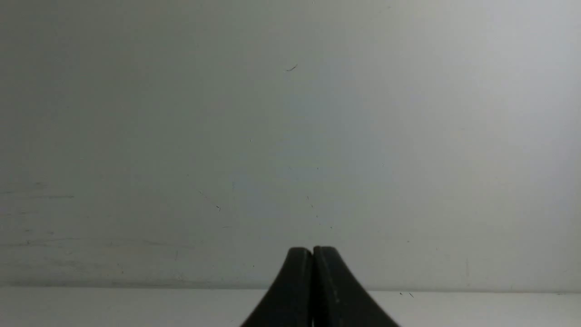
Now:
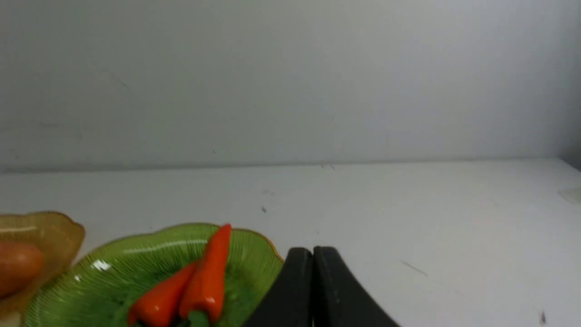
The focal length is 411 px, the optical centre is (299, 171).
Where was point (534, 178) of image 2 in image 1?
out of view
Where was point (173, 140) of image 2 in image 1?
[260, 263]
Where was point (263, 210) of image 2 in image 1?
out of view
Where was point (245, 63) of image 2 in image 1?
[328, 196]
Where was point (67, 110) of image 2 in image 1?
[173, 234]
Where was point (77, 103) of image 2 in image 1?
[182, 229]
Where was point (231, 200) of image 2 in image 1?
out of view
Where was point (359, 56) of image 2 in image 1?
[436, 191]
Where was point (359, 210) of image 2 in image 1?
out of view
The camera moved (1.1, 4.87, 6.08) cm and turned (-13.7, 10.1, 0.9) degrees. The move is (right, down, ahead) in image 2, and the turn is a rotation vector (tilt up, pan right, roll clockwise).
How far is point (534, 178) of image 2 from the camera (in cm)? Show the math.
In image 1: out of view, so can't triangulate
Depth by eye ≈ 69.0 cm
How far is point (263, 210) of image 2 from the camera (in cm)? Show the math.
In image 1: out of view, so can't triangulate
Depth by eye ≈ 63.6 cm
